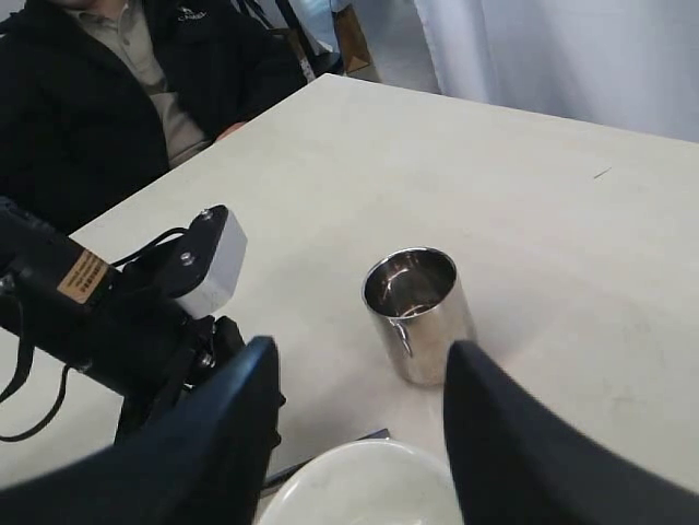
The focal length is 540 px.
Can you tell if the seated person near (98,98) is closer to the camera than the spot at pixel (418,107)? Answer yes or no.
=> No.
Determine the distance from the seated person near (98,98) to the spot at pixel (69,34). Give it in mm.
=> 140
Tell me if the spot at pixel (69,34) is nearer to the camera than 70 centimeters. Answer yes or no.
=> No.
